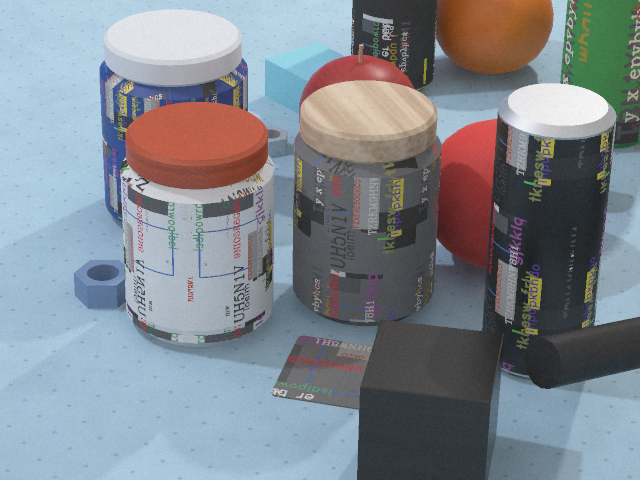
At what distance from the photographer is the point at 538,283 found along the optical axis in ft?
2.72

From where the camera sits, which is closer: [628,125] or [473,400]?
[473,400]

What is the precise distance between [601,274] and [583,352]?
20.0 centimetres

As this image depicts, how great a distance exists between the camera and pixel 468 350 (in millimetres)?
779

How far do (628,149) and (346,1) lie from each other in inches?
11.10

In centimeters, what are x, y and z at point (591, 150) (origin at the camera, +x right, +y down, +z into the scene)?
(12.0, -3.9, 79.8)

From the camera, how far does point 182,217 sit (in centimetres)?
83.7

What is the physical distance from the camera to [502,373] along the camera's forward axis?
86.3 cm

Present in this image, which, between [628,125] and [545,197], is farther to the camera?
[628,125]

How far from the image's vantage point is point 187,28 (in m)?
0.96

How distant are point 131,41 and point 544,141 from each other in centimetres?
25.3

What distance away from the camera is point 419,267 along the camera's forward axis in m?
0.89

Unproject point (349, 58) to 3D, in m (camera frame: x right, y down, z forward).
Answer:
(0.017, -0.103, 1.029)

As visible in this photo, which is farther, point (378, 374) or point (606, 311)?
point (606, 311)

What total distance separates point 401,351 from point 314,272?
0.12 m

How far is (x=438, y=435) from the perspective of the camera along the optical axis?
758 millimetres

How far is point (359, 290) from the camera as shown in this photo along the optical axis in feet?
2.89
